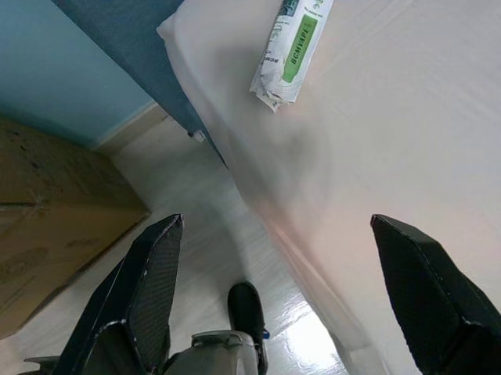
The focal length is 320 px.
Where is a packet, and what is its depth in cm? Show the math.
Location: (290, 51)
Endpoints: (267, 42), (311, 58)
Size in the image = √((311 - 267)² + (58 - 42)²) = 47 px
Real size ≈ 4.6 cm
Depth = focal length · real size / size in the image = 320 · 4.6 / 47 = 31.3 cm
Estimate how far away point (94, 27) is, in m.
0.348
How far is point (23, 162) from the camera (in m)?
0.455
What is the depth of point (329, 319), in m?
0.280
